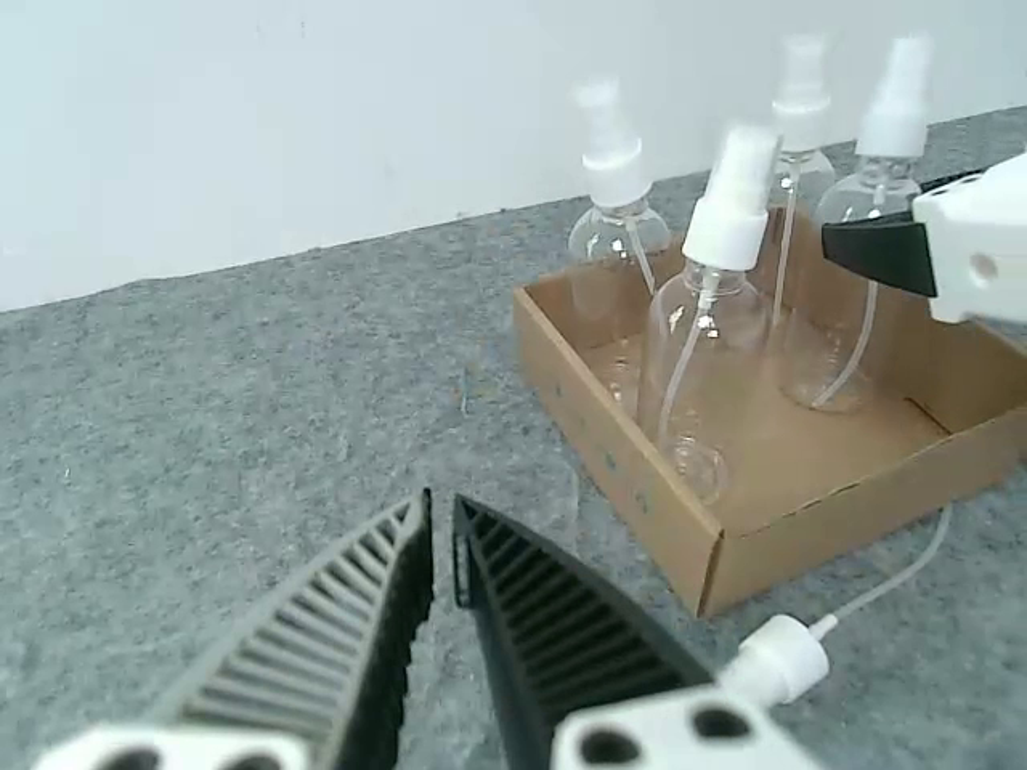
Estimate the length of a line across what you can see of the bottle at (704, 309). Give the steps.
True span ≈ 3.9 cm
Opposite edges: (653, 299), (768, 322)
Apparent span = √((768 - 653)² + (322 - 299)²) = 117 px
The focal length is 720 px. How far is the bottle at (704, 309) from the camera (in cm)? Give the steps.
Distance = focal length · true span / apparent span = 720 · 3.9 / 117 = 24.0 cm
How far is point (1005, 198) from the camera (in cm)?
18.8
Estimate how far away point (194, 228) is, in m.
0.440
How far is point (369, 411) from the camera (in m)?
0.352
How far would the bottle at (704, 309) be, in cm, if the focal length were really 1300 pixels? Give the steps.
Distance = focal length · true span / apparent span = 1300 · 3.9 / 117 = 43.3 cm
